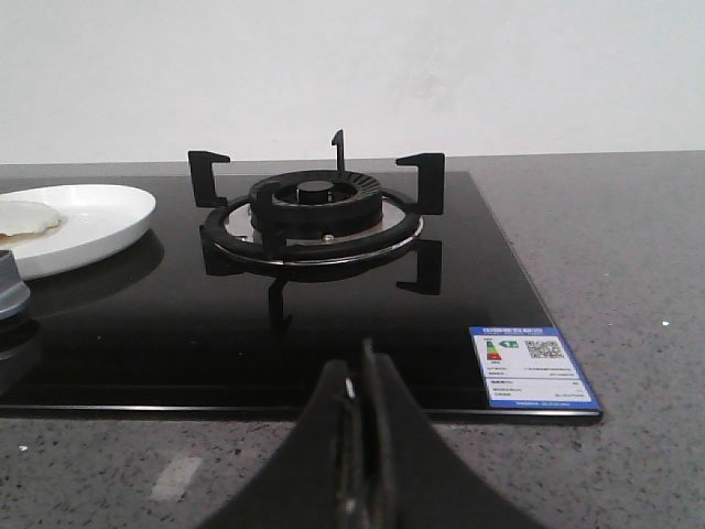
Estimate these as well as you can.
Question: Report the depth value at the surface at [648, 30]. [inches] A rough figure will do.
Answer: 25

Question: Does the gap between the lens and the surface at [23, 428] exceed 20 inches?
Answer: no

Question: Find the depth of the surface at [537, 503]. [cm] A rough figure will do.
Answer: 20

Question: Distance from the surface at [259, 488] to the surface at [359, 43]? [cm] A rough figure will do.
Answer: 66

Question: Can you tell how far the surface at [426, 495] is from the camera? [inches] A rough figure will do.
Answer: 3

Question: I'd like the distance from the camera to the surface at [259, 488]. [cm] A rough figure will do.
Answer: 7

